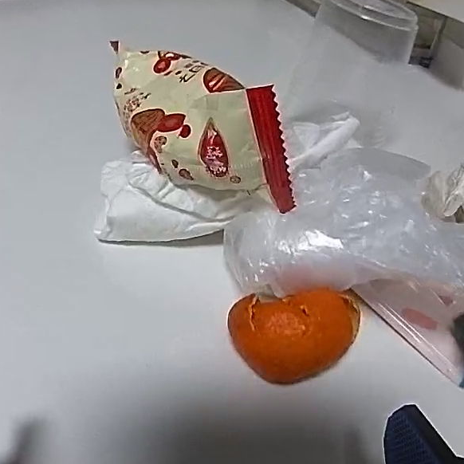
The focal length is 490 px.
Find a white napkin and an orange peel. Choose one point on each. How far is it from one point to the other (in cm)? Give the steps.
White napkin: pixel (157, 208), depth: about 18.1 cm
Orange peel: pixel (292, 332), depth: about 14.6 cm
Difference in the image plane: about 6.0 cm
Depth difference = 18.1 - 14.6 = 3.5 cm
Total distance = sqrt(difference in the image plane^2 + depth difference^2) = sqrt(6.0^2 + 3.5^2) = 6.9 cm
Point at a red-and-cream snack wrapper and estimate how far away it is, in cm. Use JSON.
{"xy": [198, 128], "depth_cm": 16.3}
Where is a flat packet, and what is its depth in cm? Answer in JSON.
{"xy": [416, 332], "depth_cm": 18.2}
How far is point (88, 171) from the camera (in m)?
0.224
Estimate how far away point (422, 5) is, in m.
0.354
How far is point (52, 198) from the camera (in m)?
0.207
